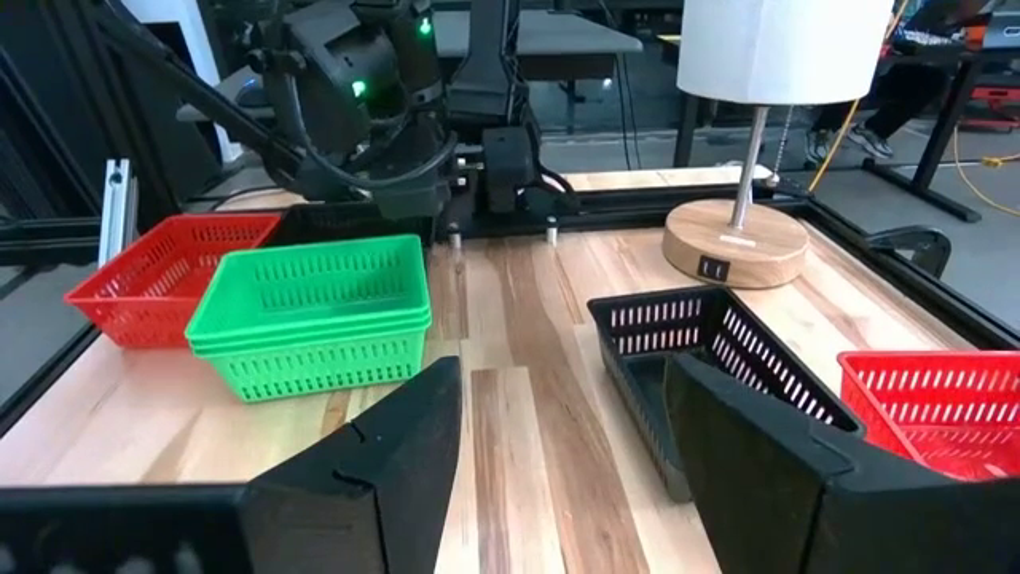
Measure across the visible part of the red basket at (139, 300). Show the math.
True size ≈ 16.3 cm
Opposite edges: (106, 336), (260, 213)
Apparent size = √((260 - 106)² + (336 - 213)²) = 197 px
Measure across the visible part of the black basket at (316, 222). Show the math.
True size ≈ 14.9 cm
Opposite edges: (279, 224), (432, 225)
Apparent size = √((432 - 279)² + (225 - 224)²) = 153 px
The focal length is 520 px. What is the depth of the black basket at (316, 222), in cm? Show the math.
Depth = focal length × true size / apparent size = 520 × 14.9 / 153 = 50.6 cm
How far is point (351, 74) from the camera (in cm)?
29.4
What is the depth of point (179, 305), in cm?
38.3
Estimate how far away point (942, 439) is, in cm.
32.7
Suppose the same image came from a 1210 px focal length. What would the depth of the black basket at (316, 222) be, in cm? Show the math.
Depth = focal length × true size / apparent size = 1210 × 14.9 / 153 = 117.8 cm
